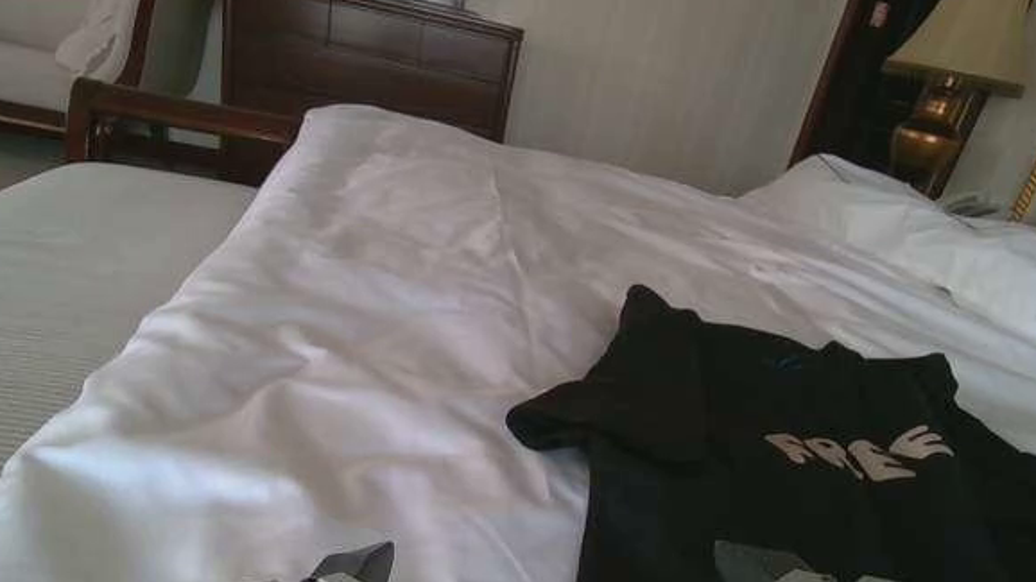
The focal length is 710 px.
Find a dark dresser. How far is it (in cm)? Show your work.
Location: (309, 43)
Edge pixels: (225, 32), (511, 80)
Apparent span = √((511 − 225)² + (80 − 32)²) = 290 px
Physical span ≈ 111.6 cm
Distance = focal length × physical span ÷ apparent span = 710 × 111.6 ÷ 290 = 273.2 cm
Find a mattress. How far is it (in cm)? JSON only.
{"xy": [54, 264], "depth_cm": 94.2}
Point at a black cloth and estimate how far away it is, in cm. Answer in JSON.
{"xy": [839, 457], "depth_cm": 53.6}
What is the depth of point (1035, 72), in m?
2.260
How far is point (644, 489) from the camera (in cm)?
39.1
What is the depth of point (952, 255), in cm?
112.3
